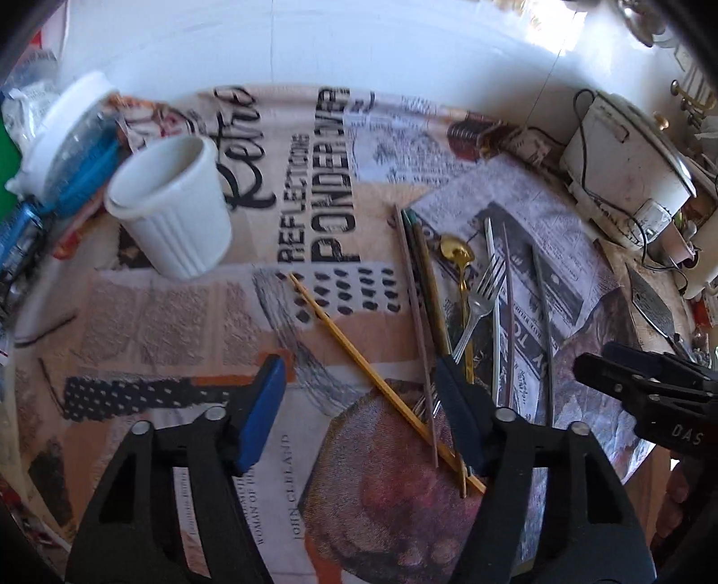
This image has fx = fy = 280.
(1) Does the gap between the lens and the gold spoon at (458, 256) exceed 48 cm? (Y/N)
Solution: N
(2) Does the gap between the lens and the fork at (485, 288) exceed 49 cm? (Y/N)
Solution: N
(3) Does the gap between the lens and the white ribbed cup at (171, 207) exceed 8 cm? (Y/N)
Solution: Y
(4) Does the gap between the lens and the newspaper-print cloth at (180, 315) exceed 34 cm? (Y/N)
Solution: N
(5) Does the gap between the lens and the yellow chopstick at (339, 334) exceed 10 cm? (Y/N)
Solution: Y
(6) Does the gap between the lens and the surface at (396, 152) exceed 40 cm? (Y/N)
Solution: N
